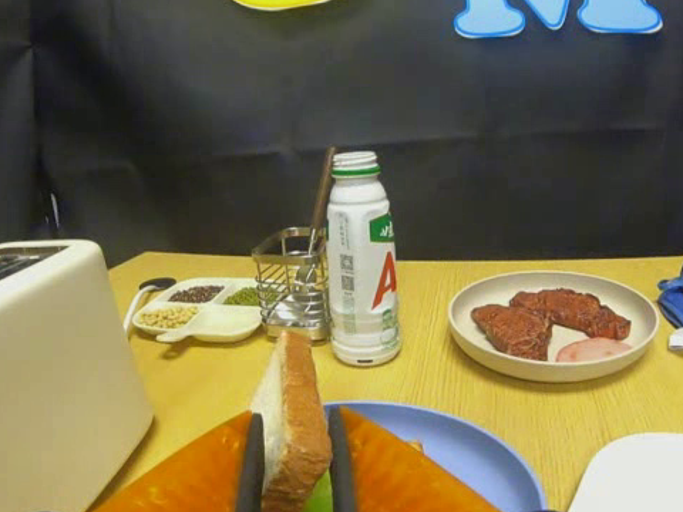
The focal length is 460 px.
Q: How far into the scene is the point at (x=534, y=289), counting from the camera?
A: About 0.468 m.
Q: Looking at this photo, what's the depth of the point at (x=468, y=113)?
A: About 0.624 m.
Q: Is the point at (x=170, y=27) at a shallower depth than the blue plate at (x=466, y=454)?
A: Nope.
Q: Where along the depth axis is the point at (x=140, y=489), counting from the camera?
A: About 0.088 m.
Q: What's the depth to the point at (x=339, y=313)?
A: About 0.384 m.
Q: Hey, which is nearer the camera, the point at (x=613, y=191) or the point at (x=494, y=441)?
A: The point at (x=494, y=441).
Q: Length of the straight line joining the blue plate at (x=466, y=454) and the point at (x=494, y=441)?
A: About 0.022 m.
